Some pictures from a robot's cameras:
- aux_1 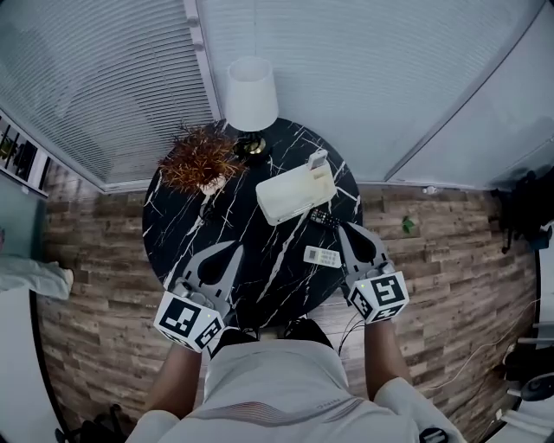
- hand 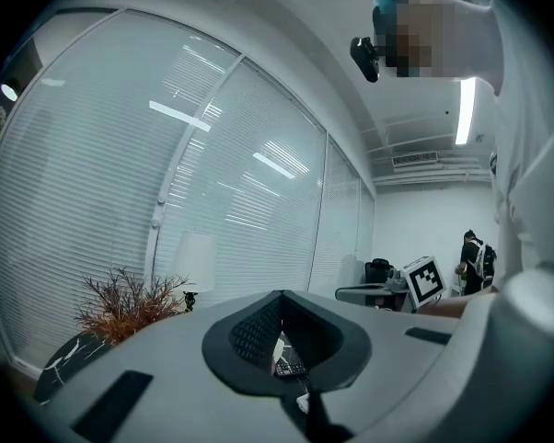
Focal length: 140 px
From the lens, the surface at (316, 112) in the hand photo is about 116 centimeters away.
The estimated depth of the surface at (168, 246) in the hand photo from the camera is 49 centimeters.
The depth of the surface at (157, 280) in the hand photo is 44 centimeters.
